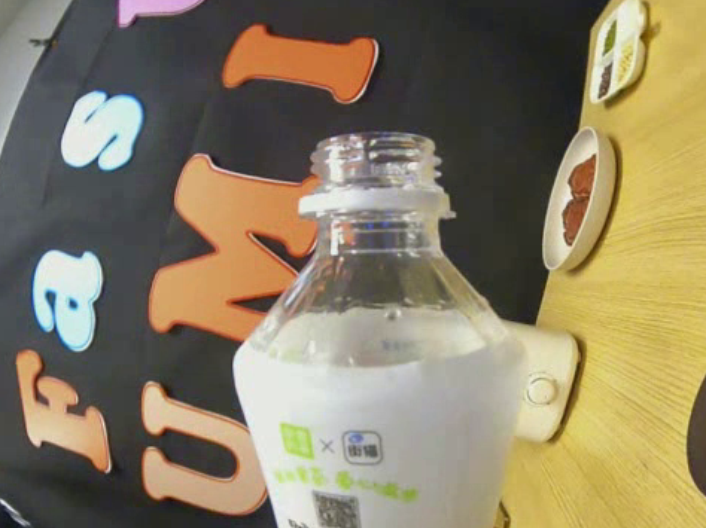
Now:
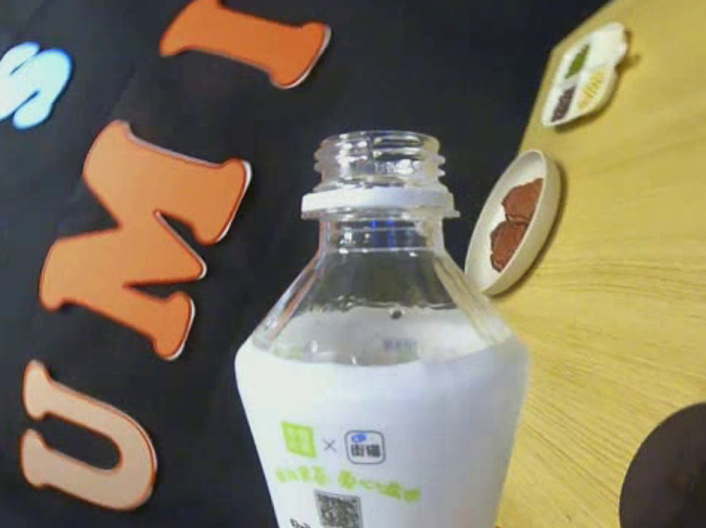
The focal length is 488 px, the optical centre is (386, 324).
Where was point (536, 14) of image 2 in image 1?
[569, 0]
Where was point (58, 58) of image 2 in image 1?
[128, 102]
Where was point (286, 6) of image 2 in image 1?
[330, 26]
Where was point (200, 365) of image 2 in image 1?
hidden
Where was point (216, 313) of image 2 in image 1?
hidden
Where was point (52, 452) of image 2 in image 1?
[172, 466]
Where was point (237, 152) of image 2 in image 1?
hidden
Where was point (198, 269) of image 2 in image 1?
hidden
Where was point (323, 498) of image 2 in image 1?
on the gripper
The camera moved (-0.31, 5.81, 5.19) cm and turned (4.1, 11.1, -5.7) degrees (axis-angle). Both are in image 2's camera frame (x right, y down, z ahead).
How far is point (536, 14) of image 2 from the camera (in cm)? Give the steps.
In image 1: (569, 0)
Lens distortion: too large to triangulate
Depth: about 69.8 cm
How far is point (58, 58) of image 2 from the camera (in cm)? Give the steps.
In image 1: (128, 102)
Lens distortion: too large to triangulate
Depth: about 61.5 cm
